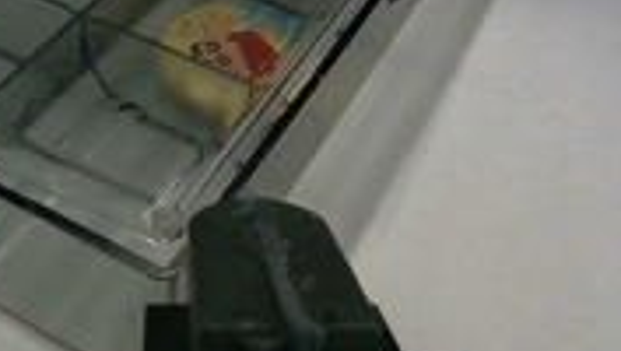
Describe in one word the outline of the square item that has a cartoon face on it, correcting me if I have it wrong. Round
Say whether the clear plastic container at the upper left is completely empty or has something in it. Has something in it
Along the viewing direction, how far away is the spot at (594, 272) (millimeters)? 180 mm
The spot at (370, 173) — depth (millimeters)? 189 mm
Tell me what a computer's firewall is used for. Blocking unwanted network traffic
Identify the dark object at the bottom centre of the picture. A gripper finger
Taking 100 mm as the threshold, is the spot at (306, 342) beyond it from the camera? No
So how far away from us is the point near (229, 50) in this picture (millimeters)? 196 mm
